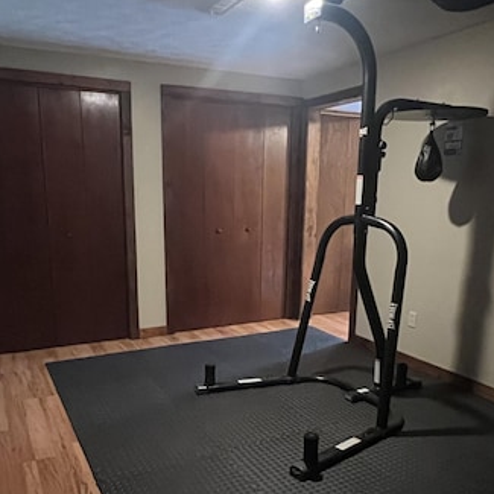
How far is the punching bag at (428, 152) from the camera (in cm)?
306.8
